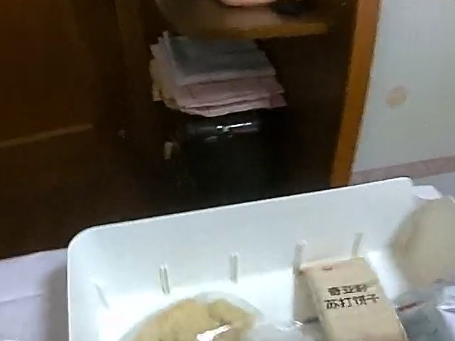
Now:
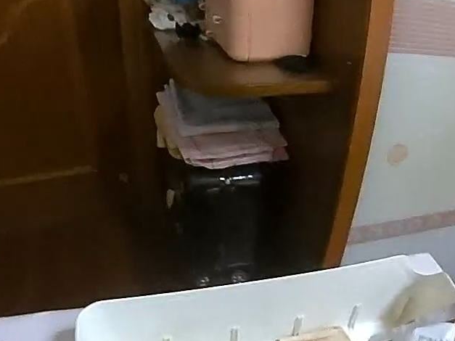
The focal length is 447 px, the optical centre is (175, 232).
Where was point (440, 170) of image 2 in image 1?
[440, 115]
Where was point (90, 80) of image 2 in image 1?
[83, 37]
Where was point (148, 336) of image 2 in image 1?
[143, 265]
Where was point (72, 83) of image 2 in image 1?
[65, 41]
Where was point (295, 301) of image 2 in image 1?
[295, 226]
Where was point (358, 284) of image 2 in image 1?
[360, 208]
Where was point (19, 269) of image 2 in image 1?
[19, 230]
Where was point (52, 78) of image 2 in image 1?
[45, 37]
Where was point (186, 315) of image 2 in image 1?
[183, 242]
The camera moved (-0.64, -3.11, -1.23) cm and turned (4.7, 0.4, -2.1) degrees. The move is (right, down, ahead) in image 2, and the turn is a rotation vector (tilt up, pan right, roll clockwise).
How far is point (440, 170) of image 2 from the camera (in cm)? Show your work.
Match in image 1: (440, 115)
Lens distortion: too large to triangulate
Depth by eye ≈ 89.4 cm
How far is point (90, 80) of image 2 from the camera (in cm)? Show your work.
Match in image 1: (83, 37)
Lens distortion: too large to triangulate
Depth by eye ≈ 126.6 cm
